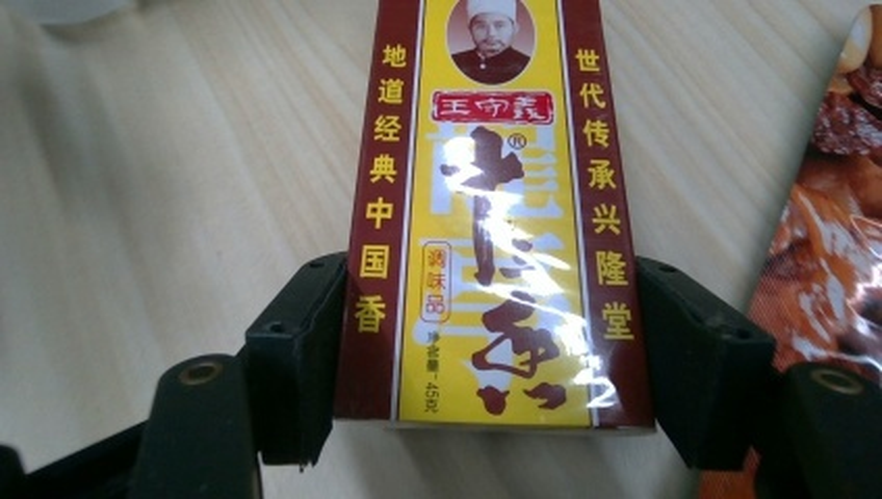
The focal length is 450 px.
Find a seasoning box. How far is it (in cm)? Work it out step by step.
Pixel: (494, 333)
Opposite edges: (354, 214), (627, 214)
Size in the image = 627 - 354 = 273 px
Real size ≈ 5.0 cm
Distance from the camera = focal length × real size / size in the image = 450 × 5.0 / 273 = 8.2 cm
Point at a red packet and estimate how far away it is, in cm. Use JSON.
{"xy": [816, 306], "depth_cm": 10.9}
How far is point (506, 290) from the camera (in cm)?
7.8
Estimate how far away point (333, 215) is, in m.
0.13
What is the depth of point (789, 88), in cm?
13.8
